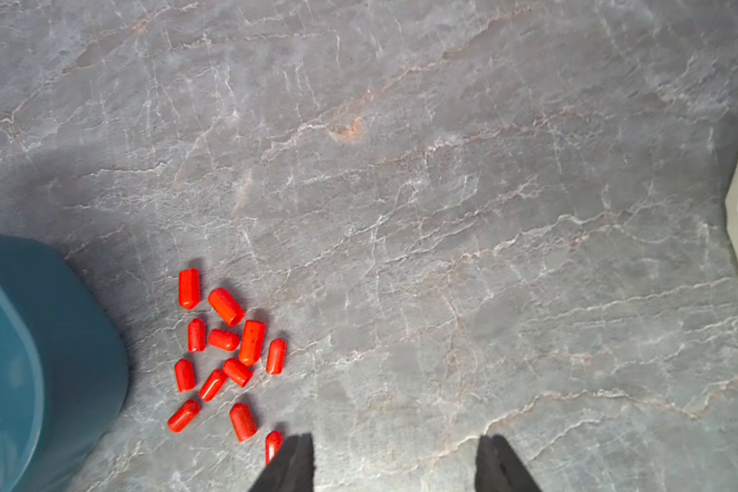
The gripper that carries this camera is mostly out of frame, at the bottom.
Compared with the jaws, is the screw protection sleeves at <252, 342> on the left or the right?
left

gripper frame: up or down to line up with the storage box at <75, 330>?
down

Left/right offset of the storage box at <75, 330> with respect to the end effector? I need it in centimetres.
left: 18.0

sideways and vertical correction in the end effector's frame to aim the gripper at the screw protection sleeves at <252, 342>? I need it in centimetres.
left: 8.2, then down: 7.5

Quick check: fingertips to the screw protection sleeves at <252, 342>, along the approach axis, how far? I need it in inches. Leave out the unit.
4.9

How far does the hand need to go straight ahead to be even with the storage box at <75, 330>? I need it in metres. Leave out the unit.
0.121

